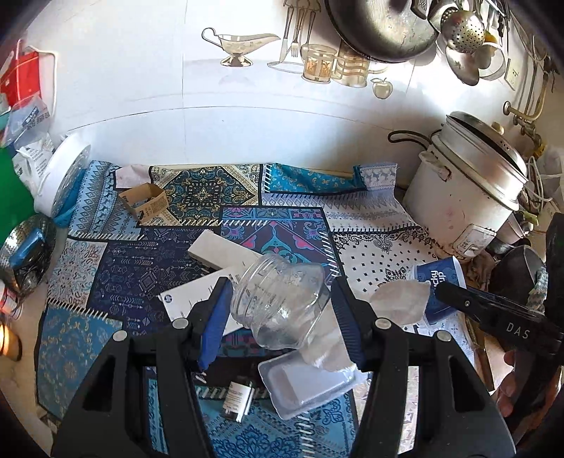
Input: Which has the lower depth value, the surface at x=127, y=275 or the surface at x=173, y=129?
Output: Between the surface at x=127, y=275 and the surface at x=173, y=129, the one closer to the camera is the surface at x=127, y=275.
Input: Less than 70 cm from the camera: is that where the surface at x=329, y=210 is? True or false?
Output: true
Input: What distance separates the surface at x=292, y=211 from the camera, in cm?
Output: The surface at x=292, y=211 lies at roughly 41.8 cm from the camera.
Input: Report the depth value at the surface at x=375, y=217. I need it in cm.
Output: The depth at the surface at x=375, y=217 is 43.7 cm.
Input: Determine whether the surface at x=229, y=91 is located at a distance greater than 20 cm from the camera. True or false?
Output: true
